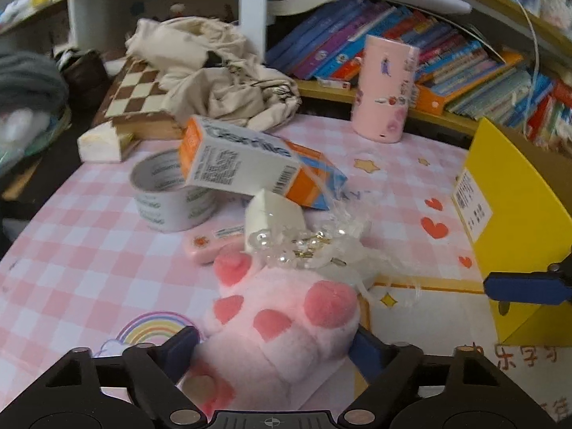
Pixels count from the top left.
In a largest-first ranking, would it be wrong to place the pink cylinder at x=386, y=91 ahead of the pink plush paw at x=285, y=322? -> No
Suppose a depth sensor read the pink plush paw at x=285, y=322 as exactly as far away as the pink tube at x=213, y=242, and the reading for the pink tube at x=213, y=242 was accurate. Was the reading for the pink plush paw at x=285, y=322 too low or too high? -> Too high
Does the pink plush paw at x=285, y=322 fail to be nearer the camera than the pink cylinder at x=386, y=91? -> No
